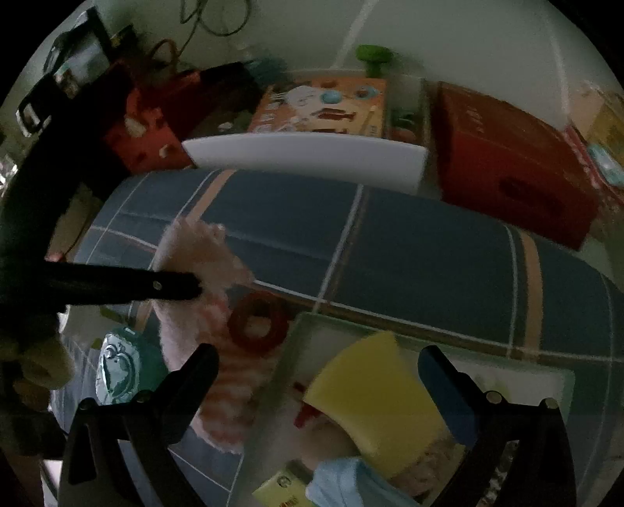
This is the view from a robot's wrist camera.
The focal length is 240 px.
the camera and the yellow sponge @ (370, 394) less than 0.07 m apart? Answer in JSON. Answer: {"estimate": false}
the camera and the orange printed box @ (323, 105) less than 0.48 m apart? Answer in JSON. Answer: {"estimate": true}
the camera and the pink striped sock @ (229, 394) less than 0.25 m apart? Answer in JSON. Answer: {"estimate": true}
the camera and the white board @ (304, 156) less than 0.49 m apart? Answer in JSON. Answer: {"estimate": true}
